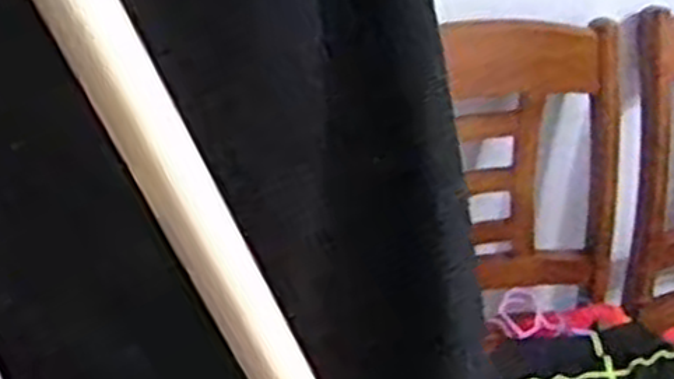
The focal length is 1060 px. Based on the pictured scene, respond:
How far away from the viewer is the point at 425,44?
0.434 meters

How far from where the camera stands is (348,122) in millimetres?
445

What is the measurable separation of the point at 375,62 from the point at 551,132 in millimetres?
1047

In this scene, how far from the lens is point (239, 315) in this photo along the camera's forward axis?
13.12 inches

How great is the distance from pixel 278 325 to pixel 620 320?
1197mm

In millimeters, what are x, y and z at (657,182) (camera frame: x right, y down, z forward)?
(472, -11, 1523)

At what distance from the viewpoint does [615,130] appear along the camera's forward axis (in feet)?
4.690

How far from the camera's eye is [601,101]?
1.413 metres

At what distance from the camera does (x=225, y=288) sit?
328mm

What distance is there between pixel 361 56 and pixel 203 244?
0.140 m

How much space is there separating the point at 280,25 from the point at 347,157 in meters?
0.062

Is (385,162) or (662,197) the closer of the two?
(385,162)

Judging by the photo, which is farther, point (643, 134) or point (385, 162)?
point (643, 134)

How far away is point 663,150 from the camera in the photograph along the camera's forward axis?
149.3 centimetres

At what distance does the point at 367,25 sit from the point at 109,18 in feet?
0.508

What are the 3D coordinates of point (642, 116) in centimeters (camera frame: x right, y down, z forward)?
(42.5, -10.2, 144.4)

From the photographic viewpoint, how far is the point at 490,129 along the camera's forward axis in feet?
4.778

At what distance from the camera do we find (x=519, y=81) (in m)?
1.482

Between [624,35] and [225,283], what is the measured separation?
45.48 inches

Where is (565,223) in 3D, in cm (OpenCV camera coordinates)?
(32.8, 4.8, 150.2)
